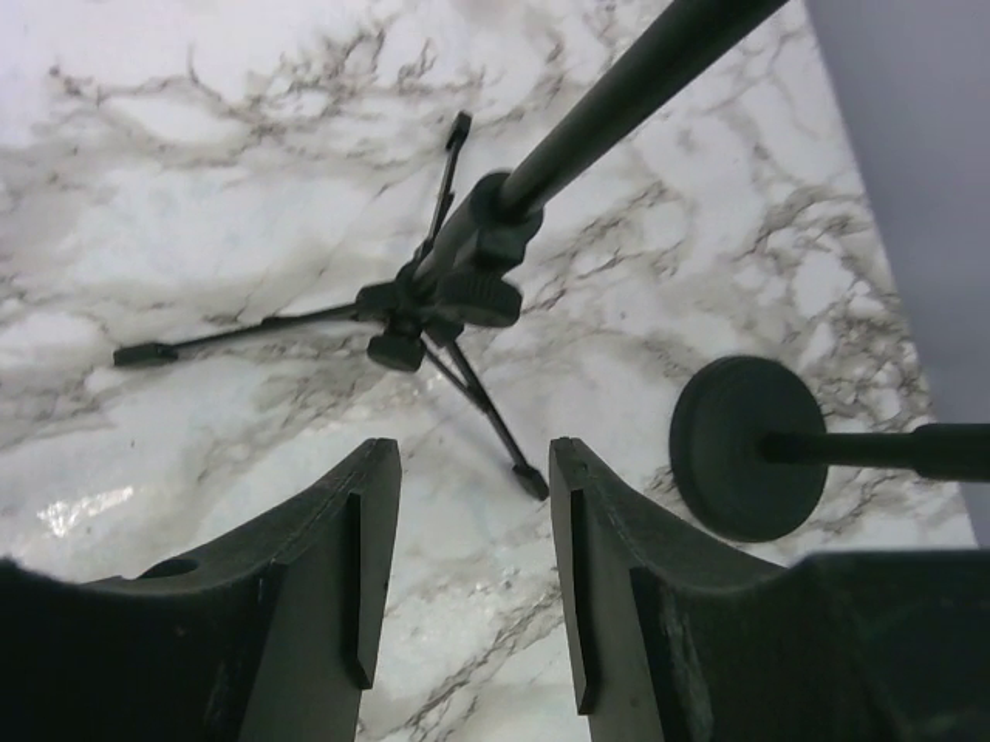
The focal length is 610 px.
How far are the tips of the gripper jaws from the black disc at (744, 398)? Roughly is fine.

It's 10 in.

If the hand keeps moving straight where it points, how far until the fingertips are level with the small black knob at (472, 297)? Roughly is fine.

1 in in the pointing direction.

